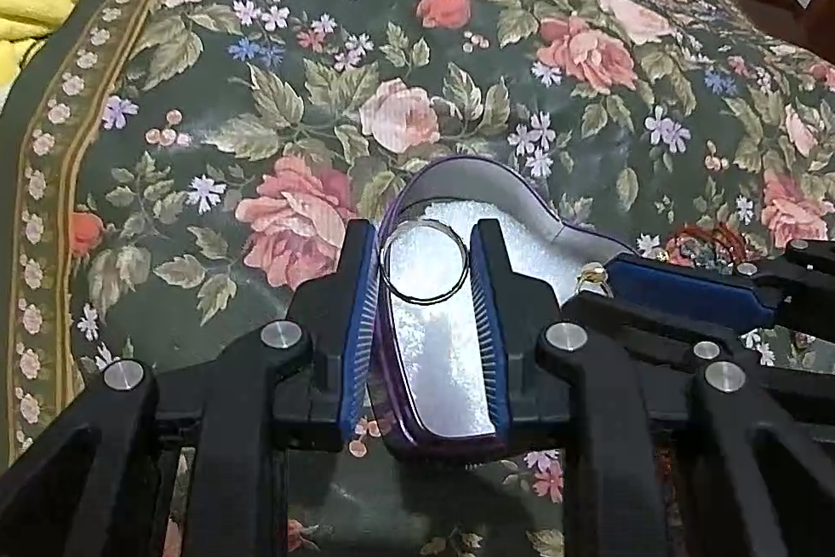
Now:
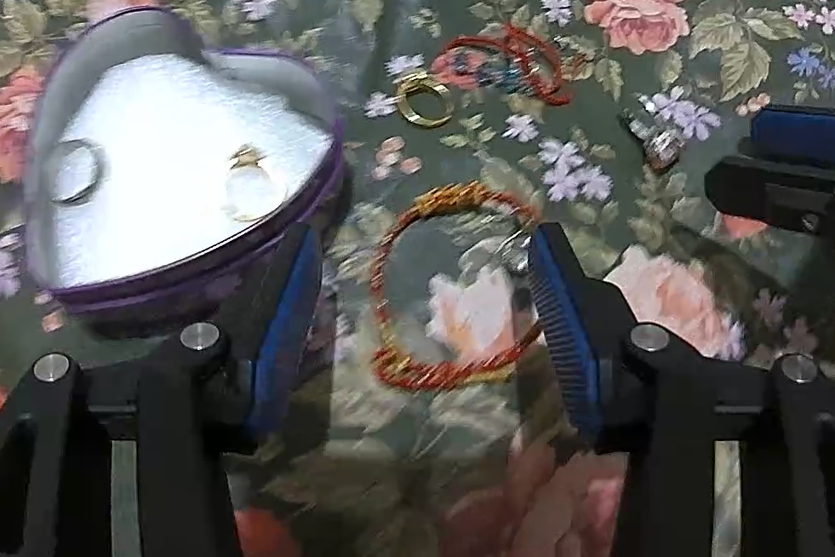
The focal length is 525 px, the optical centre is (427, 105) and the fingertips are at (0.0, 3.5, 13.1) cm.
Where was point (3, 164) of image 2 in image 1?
[273, 266]
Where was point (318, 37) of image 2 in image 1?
[591, 206]
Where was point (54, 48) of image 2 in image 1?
[321, 145]
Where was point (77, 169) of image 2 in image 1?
[412, 302]
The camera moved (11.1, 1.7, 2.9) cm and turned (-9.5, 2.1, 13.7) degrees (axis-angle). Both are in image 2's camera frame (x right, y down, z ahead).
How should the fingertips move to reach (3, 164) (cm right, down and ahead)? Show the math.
Match in image 1: (273, 266)
Lens distortion: too large to triangulate
Depth by eye ~ 14.9 cm
Right of the camera ~ -16.0 cm
Down from the camera ~ 2.2 cm
From the fingertips = (right, down, depth) - fingertips = (-16.0, 2.2, 14.9) - (0.0, 3.5, 13.1) = (-16.0, -1.3, 1.8) cm
Between the fingers? no
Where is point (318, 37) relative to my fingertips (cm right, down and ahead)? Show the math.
Match in image 1: (591, 206)
Lens distortion: small
Without the rotation = (591, 206) rotated by (9.5, -2.1, -13.7) degrees = (577, 80)
Disparity in x = 577 - 318 = 259 px
Pixels from centre = 577 - 427 = 150 px
Depth = (focal length * move right - pixels from centre * move ahead) / disparity = (525 * 11.1 - 150 * 2.9) / 259 = (5827.5 - 435) / 259 = 5392.5 / 259 = 20.8 cm
Right of the camera = (x - centre x) * depth / focal length = (318 - 427) * 20.8 / 525 = -4.3 cm
Down from the camera = (y - centre y) * depth / focal length = (37 - 105) * 20.8 / 525 = -2.7 cm
From the fingertips = (right, down, depth) - fingertips = (-4.3, -2.7, 20.8) - (0.0, 3.5, 13.1) = (-4.3, -6.2, 7.7) cm
Between the fingers? no
